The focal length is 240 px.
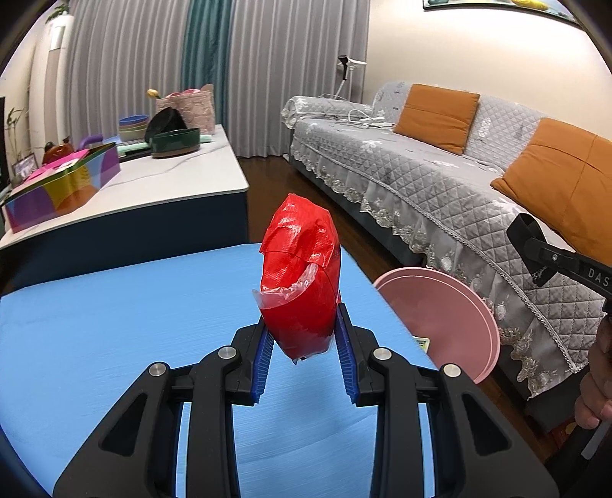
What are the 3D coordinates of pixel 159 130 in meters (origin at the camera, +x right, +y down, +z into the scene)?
(-0.427, -0.347, 0.523)

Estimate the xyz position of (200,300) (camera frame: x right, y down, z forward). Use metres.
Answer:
(-0.131, 0.062, 0.266)

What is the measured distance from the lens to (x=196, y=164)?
16.39 inches

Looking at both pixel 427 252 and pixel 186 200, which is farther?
pixel 427 252

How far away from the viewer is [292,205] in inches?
4.22

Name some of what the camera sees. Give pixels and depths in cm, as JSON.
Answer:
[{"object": "blue table", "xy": [114, 326], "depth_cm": 20.7}, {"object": "grey quilted sofa", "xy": [439, 199], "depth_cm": 56.7}, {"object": "white-topped counter", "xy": [160, 184], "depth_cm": 32.0}]

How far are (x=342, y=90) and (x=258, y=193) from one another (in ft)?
4.499

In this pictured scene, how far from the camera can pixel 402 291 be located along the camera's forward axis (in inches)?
16.43

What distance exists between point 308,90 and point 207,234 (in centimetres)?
209.8

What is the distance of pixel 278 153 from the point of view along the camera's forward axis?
209.1 cm

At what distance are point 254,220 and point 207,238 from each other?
76.4cm

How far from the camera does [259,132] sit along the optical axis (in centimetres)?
190.9

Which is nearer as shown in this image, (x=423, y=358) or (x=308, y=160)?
(x=423, y=358)

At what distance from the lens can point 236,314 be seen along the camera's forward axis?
25.6 centimetres

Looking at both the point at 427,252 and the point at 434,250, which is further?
the point at 427,252

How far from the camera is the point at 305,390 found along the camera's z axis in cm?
19.1

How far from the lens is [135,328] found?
0.698 feet

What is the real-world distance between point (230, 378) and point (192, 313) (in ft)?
0.704
